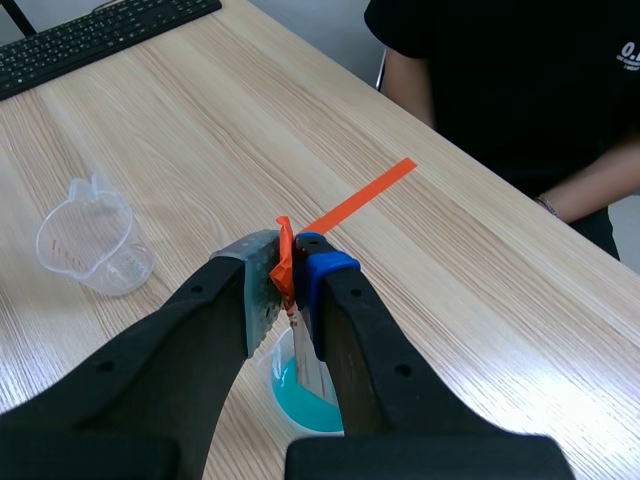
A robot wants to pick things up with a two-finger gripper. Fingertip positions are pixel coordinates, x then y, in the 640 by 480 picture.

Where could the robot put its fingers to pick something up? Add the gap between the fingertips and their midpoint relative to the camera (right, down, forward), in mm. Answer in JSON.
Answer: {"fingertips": [[109, 247], [159, 257]], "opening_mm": 56, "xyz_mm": [-194, 15, 393]}

